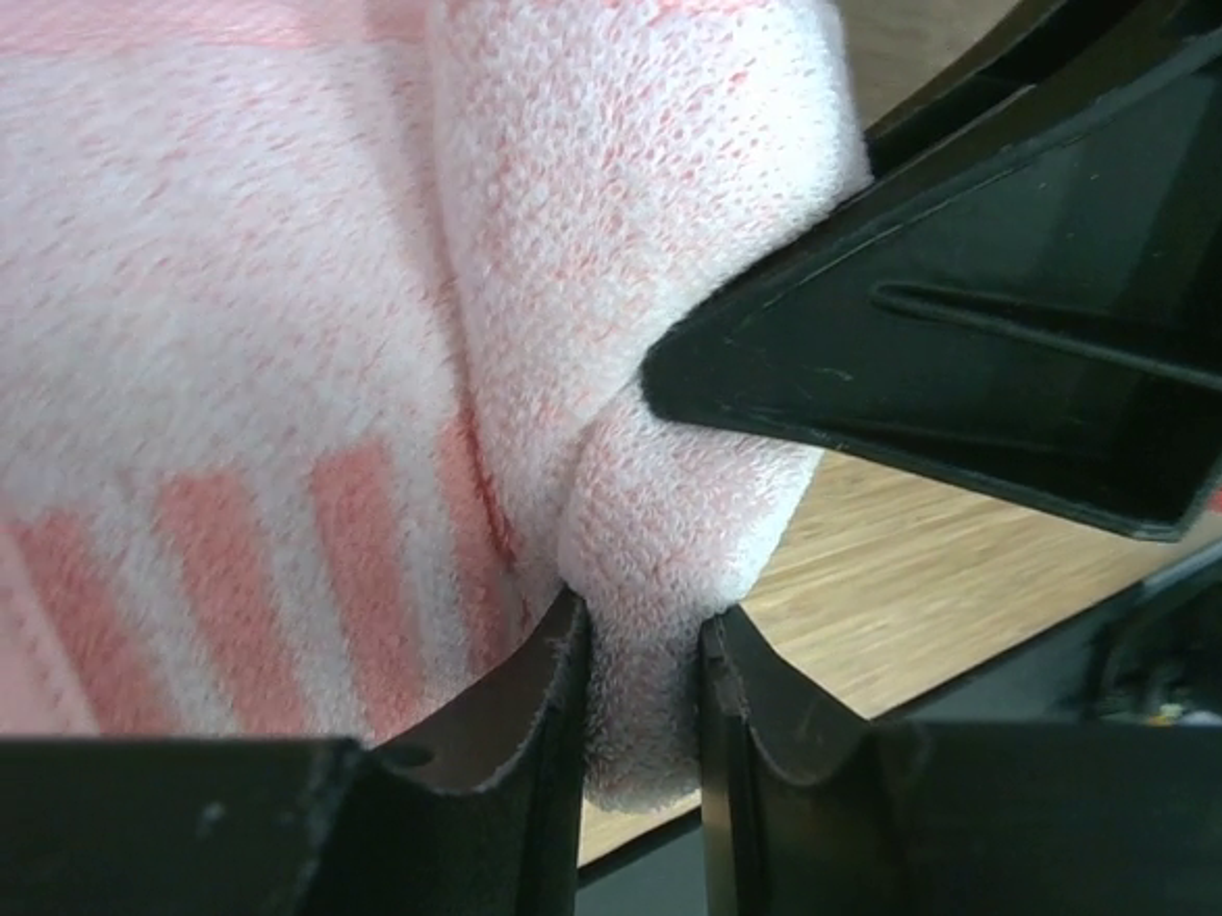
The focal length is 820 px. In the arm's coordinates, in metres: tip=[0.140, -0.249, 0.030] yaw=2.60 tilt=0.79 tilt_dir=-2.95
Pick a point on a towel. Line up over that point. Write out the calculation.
Towel: at (348, 261)
Going straight down, the gripper lands at: (581, 559)
Error right in the picture ≈ -0.040 m
Error up in the picture ≈ 0.061 m
Picture right, in the arm's axes = (cos(yaw), sin(yaw)) = (cos(2.60), sin(2.60)) = (-0.857, 0.516)
Picture up, in the arm's axes = (-sin(yaw), cos(yaw)) = (-0.516, -0.857)
Move = error right × picture right + error up × picture up = -0.040 × (-0.857, 0.516) + 0.061 × (-0.516, -0.857) = (0.003, -0.073) m
Goal = tip + move = (0.140, -0.249) + (0.003, -0.073) = (0.143, -0.322) m
Length of the move = √(0.003² + (-0.073)²) = 0.073 m
Lined up already (within 0.02 m)? 0.073 ≥ 0.02, so no
